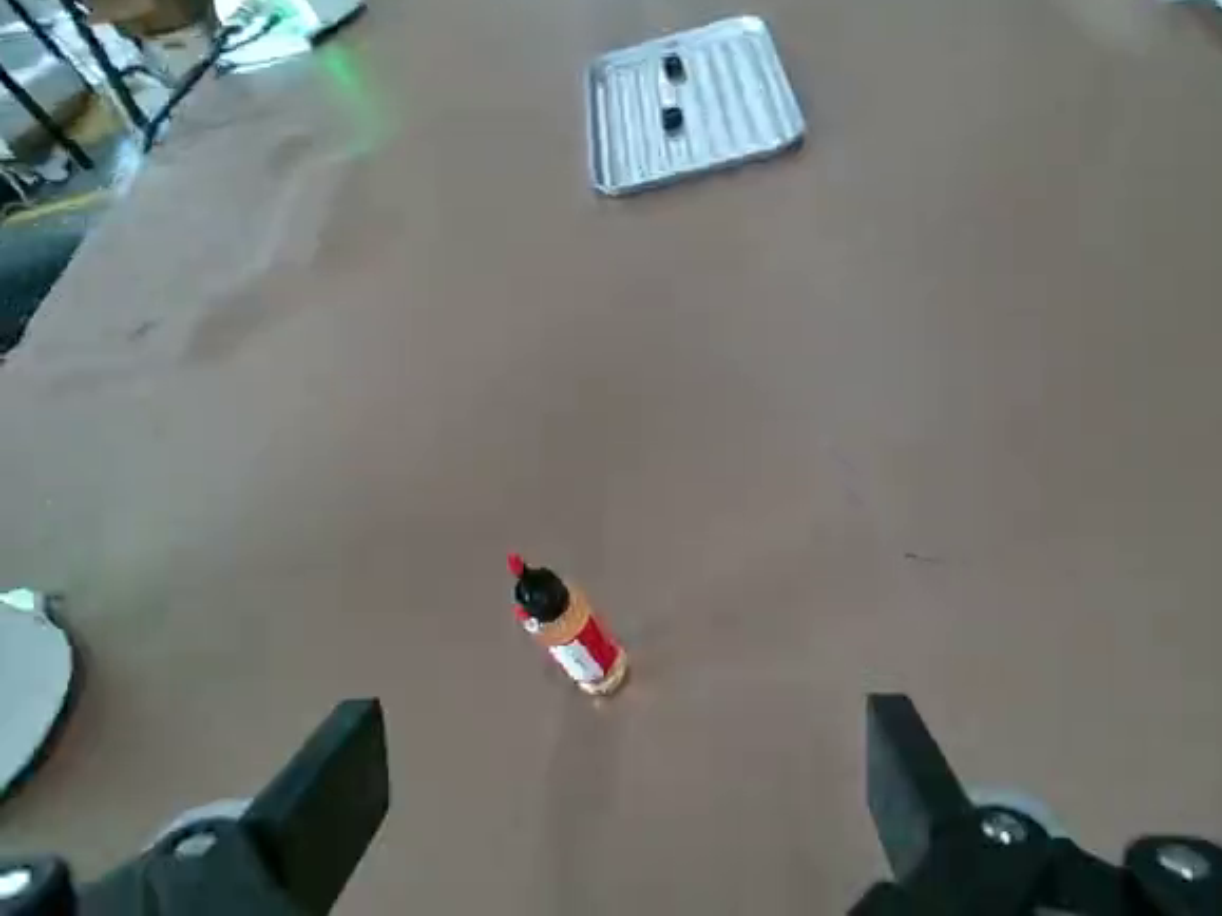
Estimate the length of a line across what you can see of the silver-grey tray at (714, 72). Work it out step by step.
Physical size: about 19.8 cm
Edges: (590, 129), (786, 78)
Size in pixels = sqrt((786 - 590)^2 + (129 - 78)^2) = 203 px
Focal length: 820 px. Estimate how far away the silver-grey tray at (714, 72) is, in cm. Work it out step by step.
Depth = focal length * physical size / size in pixels = 820 * 19.8 / 203 = 80.0 cm
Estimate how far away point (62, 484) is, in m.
0.683
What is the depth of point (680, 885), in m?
0.383
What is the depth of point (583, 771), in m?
0.429
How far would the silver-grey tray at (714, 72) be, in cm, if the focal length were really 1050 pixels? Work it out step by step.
Depth = focal length * physical size / size in pixels = 1050 * 19.8 / 203 = 102.4 cm
